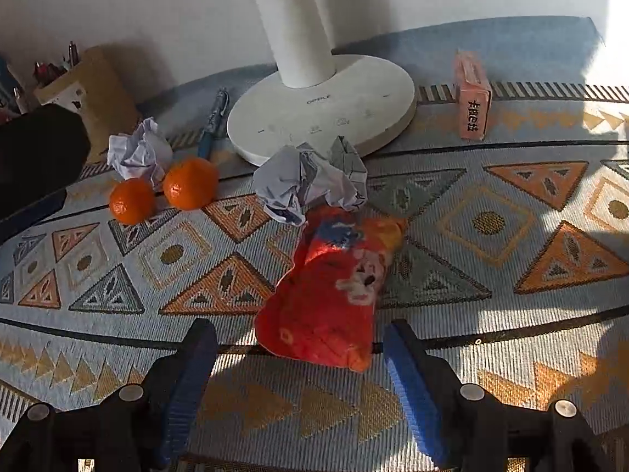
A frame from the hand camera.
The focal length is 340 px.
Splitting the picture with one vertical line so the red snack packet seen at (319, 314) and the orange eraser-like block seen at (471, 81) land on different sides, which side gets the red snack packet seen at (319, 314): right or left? Left
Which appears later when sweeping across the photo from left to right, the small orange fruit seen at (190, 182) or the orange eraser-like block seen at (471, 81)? The orange eraser-like block
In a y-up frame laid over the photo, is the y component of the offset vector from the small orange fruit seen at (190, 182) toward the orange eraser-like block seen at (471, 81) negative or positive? Positive
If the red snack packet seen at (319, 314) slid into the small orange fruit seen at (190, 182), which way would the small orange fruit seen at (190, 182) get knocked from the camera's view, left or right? Left
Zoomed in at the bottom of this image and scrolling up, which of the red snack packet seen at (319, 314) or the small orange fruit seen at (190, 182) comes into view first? The red snack packet
